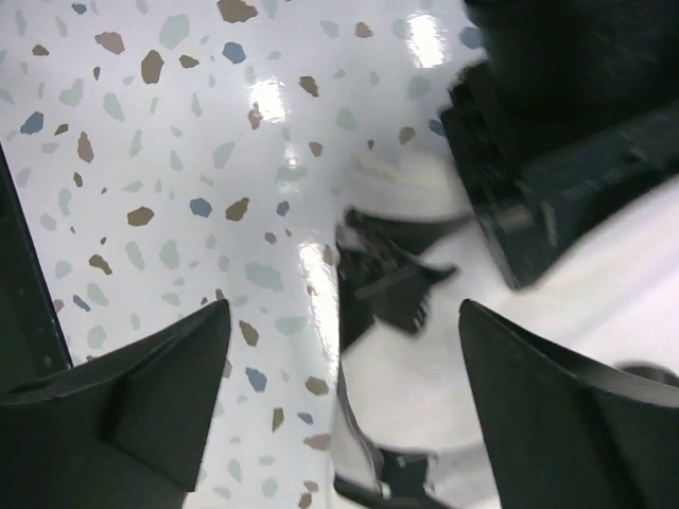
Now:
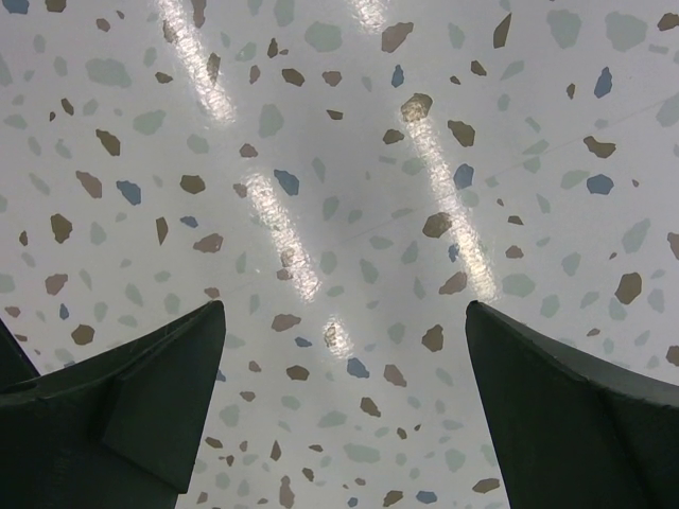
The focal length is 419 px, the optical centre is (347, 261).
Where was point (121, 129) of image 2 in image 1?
[263, 325]
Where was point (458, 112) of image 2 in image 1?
hidden
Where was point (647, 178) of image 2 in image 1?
out of view
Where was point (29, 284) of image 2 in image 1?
hidden
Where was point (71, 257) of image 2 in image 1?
hidden
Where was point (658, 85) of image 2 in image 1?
out of view
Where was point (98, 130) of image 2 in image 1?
[241, 321]
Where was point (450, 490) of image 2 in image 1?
out of view
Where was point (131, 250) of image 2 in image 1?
[243, 430]
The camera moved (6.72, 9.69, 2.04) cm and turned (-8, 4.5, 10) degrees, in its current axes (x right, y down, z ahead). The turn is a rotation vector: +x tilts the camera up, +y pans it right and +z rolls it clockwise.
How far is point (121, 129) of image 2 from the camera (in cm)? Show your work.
Same point in image 1: (263, 325)
Lens distortion: small
Corrected for the turn = (263, 325) rotated by (8, -4.5, -10) degrees = (237, 283)
Disparity in y = 283 - 129 = 154 px
Pixels from centre = 283 - 261 = 22 px
Depth = (focal length × move down - pixels from centre × move ahead) / disparity = (419 × 9.69 - 22 × 2.04) / 154 = (4060.11 - 44.88) / 154 = 4015.23 / 154 = 26.1 cm
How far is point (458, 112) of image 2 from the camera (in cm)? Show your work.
Same point in image 1: hidden, so can't triangulate
Depth by eye ≈ 24.2 cm
